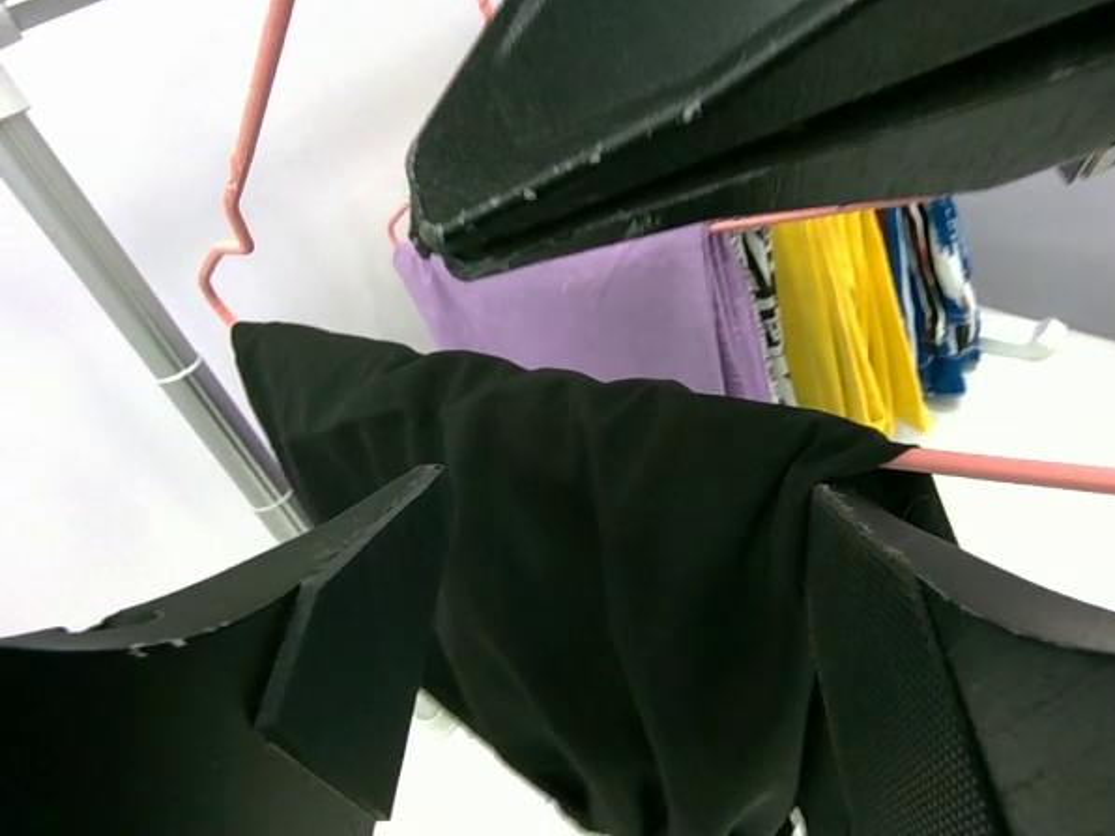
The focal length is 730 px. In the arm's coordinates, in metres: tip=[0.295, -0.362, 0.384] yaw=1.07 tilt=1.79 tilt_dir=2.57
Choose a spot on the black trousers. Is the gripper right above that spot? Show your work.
Black trousers: pixel (564, 481)
Spot straight below the gripper: (640, 542)
Gap right in the picture ≈ -0.018 m
Gap up in the picture ≈ 0.023 m
Picture right, in the arm's axes = (cos(yaw), sin(yaw)) = (cos(1.07), sin(1.07)) = (0.480, 0.877)
Picture up, in the arm's axes = (-sin(yaw), cos(yaw)) = (-0.877, 0.480)
Move = gap right * picture right + gap up * picture up = -0.018 * (0.480, 0.877) + 0.023 * (-0.877, 0.480) = (-0.029, -0.005) m
Goal = tip + move = (0.295, -0.362) + (-0.029, -0.005) = (0.266, -0.367) m
Distance to move = sqrt((-0.029)^2 + (-0.005)^2) = 0.029 m
Lined up (within 0.02 m)? 0.029 >= 0.02, so no
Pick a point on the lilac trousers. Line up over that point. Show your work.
Lilac trousers: pixel (564, 322)
Spot straight below the gripper: (640, 542)
Gap right in the picture ≈ -0.070 m
Gap up in the picture ≈ 0.267 m
Picture right, in the arm's axes = (cos(yaw), sin(yaw)) = (cos(1.07), sin(1.07)) = (0.480, 0.877)
Picture up, in the arm's axes = (-sin(yaw), cos(yaw)) = (-0.877, 0.480)
Move = gap right * picture right + gap up * picture up = -0.070 * (0.480, 0.877) + 0.267 * (-0.877, 0.480) = (-0.268, 0.067) m
Goal = tip + move = (0.295, -0.362) + (-0.268, 0.067) = (0.027, -0.295) m
Distance to move = sqrt((-0.268)^2 + 0.067^2) = 0.276 m
Already lined up (within 0.02 m)? 0.276 >= 0.02, so no
